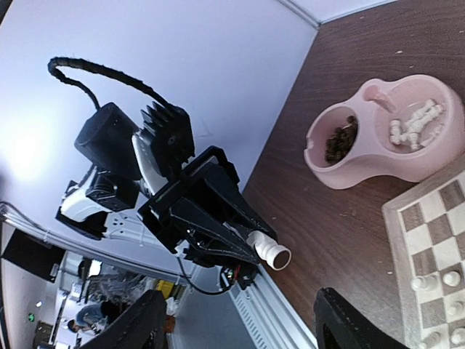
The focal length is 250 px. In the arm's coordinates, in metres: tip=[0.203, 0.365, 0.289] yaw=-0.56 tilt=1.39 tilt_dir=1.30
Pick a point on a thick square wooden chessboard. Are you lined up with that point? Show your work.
Thick square wooden chessboard: pixel (425, 218)
Where the gripper would land if lowered straight down: (432, 308)
Gap right in the image ≈ 0.035 m (measured parallel to the ground, though from here the point appears left of the landing spot)
Gap up in the image ≈ 0.103 m
Image right, in the arm's axes = (cos(yaw), sin(yaw)) = (cos(-0.56), sin(-0.56)) = (0.847, -0.531)
Image up, in the arm's axes = (-sin(yaw), cos(yaw)) = (0.531, 0.847)
Move = gap right × image right + gap up × image up = 0.035 × (0.847, -0.531) + 0.103 × (0.531, 0.847) = (0.084, 0.069) m
Goal = tip + move = (0.203, 0.365) + (0.084, 0.069) = (0.287, 0.434) m
Distance to move = √(0.084² + 0.069²) = 0.109 m
Lined up (within 0.02 m)? 0.109 ≥ 0.02, so no
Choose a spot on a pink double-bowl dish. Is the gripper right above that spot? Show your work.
Pink double-bowl dish: pixel (380, 102)
Where the gripper would land if lowered straight down: (432, 308)
Gap right in the image ≈ 0.079 m (measured parallel to the ground, though from here the point appears left of the landing spot)
Gap up in the image ≈ 0.295 m
Image right, in the arm's axes = (cos(yaw), sin(yaw)) = (cos(-0.56), sin(-0.56)) = (0.847, -0.531)
Image up, in the arm's axes = (-sin(yaw), cos(yaw)) = (0.531, 0.847)
Move = gap right × image right + gap up × image up = 0.079 × (0.847, -0.531) + 0.295 × (0.531, 0.847) = (0.224, 0.208) m
Goal = tip + move = (0.203, 0.365) + (0.224, 0.208) = (0.427, 0.573) m
Distance to move = √(0.224² + 0.208²) = 0.306 m
Lined up (within 0.02 m)? 0.306 ≥ 0.02, so no
